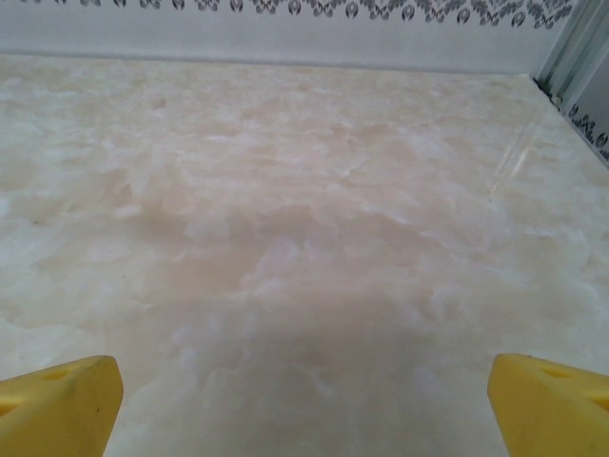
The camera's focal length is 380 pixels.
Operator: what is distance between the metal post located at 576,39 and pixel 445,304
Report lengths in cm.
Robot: Best guess: 37.2 centimeters.
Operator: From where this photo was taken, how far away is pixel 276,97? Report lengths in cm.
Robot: I'd estimate 34.4 centimeters.
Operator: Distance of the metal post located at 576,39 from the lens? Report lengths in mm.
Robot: Somewhere near 393 millimeters.
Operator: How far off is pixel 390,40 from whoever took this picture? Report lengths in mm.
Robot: Around 406 millimeters.
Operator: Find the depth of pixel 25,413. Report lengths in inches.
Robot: I'd estimate 2.5 inches.
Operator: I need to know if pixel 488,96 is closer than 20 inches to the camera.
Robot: yep
